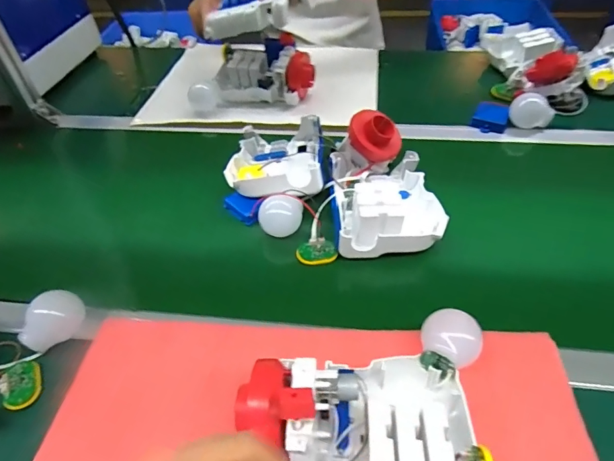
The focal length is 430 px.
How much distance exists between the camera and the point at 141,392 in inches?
18.82

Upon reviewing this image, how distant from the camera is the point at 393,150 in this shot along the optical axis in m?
0.671

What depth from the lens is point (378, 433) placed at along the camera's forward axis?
0.356 metres

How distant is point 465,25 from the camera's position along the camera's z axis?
1548mm

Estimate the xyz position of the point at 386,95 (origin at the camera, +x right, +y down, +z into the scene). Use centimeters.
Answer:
(18.3, -31.2, 99.0)

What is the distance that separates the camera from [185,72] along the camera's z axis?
0.909 m

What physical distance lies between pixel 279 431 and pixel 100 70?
36.98 inches

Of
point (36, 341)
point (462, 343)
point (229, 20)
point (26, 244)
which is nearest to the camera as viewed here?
point (462, 343)

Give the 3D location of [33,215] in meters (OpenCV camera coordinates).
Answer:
(-0.646, -0.036, 1.014)

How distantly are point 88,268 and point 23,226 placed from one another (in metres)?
0.173

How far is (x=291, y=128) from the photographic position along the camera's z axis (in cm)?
77.0

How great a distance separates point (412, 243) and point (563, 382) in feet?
0.725

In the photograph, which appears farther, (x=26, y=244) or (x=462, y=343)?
(x=26, y=244)

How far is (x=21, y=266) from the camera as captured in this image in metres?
1.029

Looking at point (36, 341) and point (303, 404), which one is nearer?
point (303, 404)

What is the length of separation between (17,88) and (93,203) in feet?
1.038

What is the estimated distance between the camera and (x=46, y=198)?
99.3 cm

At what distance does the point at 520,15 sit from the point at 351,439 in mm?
1616

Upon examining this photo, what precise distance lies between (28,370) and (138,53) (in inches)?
33.71

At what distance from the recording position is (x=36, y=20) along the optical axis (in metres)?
0.844

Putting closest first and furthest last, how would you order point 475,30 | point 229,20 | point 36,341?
point 36,341, point 229,20, point 475,30

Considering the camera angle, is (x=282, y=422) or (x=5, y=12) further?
(x=5, y=12)

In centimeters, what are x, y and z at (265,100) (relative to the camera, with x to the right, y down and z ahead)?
(-8.1, -25.0, 82.8)
